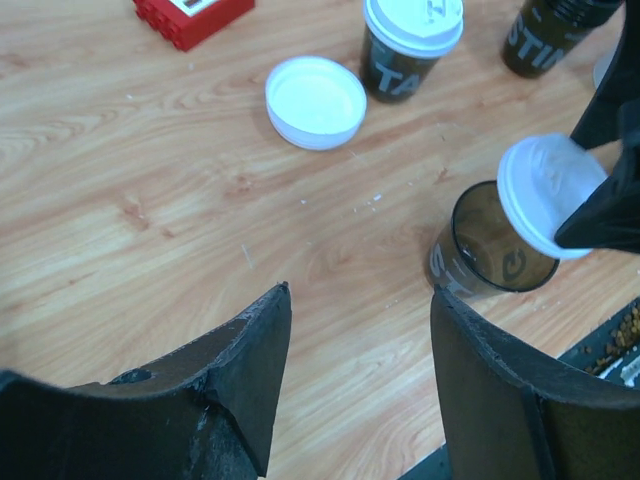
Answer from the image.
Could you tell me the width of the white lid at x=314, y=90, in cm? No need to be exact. Looks like 9 cm.
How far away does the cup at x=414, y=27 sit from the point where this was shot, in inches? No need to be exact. About 14 in from the camera.
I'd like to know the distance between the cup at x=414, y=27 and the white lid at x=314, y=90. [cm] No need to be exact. Looks like 11 cm.
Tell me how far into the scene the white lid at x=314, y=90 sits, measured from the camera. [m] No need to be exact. Approximately 0.40 m.
